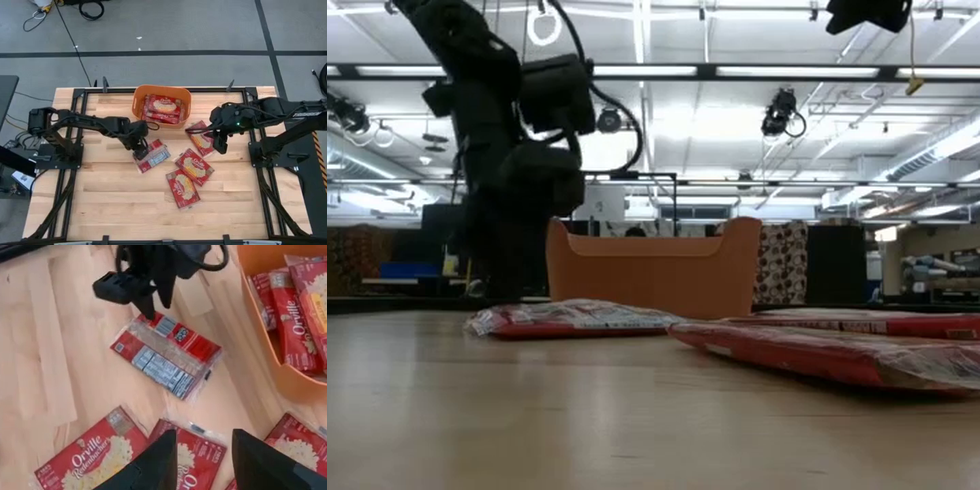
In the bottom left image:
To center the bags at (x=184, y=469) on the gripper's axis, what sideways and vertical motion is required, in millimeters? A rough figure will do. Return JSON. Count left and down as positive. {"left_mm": 9, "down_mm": 165}
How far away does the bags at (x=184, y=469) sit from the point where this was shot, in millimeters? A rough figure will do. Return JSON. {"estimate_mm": 356}
